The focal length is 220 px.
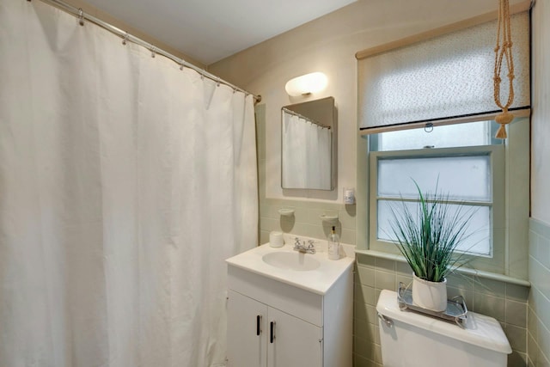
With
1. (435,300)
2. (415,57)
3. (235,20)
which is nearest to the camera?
(435,300)

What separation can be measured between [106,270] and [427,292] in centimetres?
144

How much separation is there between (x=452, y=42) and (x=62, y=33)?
67.8 inches

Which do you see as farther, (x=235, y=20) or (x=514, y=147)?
(x=235, y=20)

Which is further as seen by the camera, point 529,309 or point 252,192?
point 252,192

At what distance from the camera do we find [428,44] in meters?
1.11

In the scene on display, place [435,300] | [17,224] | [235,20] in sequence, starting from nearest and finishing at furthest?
1. [17,224]
2. [435,300]
3. [235,20]

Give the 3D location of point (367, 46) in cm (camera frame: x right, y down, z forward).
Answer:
(55, -82, 131)

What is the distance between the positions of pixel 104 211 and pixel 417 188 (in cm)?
160

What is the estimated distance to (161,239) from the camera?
1.20 m

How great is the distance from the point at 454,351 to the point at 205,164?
155 centimetres

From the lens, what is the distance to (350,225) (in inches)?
54.4

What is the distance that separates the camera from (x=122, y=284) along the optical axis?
41.3 inches

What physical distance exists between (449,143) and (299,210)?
0.96 metres

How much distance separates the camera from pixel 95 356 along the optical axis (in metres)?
0.96

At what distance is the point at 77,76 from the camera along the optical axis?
907mm

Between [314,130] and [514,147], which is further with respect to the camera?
[314,130]

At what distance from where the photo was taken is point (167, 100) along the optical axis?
1212 mm

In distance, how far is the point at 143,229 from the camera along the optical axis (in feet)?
3.76

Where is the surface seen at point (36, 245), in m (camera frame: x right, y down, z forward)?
(-0.90, 0.23, 0.82)

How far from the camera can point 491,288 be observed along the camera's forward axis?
1.00 m

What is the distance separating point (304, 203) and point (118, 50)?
1.35m

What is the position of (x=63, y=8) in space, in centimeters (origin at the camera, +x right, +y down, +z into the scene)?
(-89, -73, 91)
